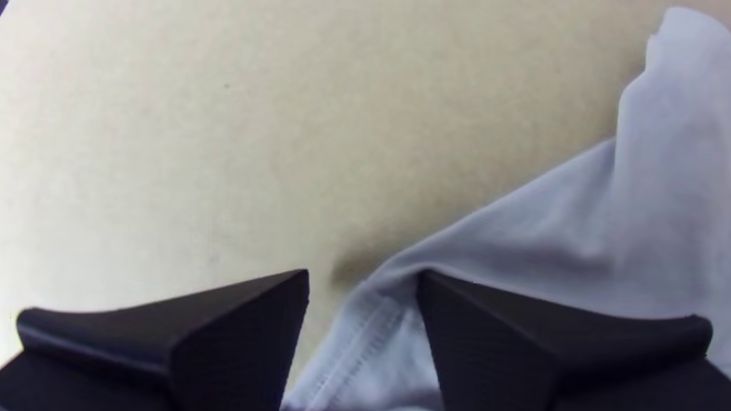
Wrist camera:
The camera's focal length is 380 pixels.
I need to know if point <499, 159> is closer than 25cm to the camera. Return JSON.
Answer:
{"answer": true}
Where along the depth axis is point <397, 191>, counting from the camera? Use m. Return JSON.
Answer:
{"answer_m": 0.12}
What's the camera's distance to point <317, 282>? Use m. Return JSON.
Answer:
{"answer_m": 0.12}
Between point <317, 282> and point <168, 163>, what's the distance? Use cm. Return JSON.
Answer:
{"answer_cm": 8}
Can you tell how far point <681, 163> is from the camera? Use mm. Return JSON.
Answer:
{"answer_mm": 99}
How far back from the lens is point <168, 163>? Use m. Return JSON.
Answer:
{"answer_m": 0.13}
